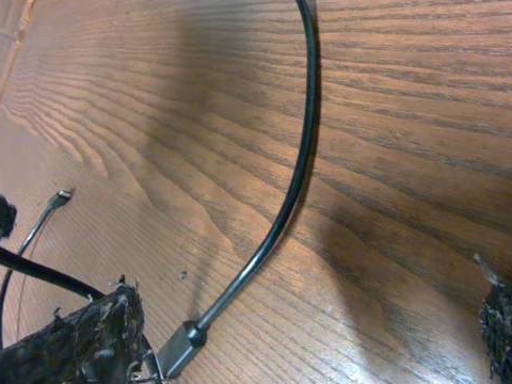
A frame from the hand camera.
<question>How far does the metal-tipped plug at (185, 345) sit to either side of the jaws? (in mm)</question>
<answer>left 59 millimetres</answer>
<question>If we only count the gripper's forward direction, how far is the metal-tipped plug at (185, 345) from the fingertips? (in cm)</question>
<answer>4.8 centimetres</answer>
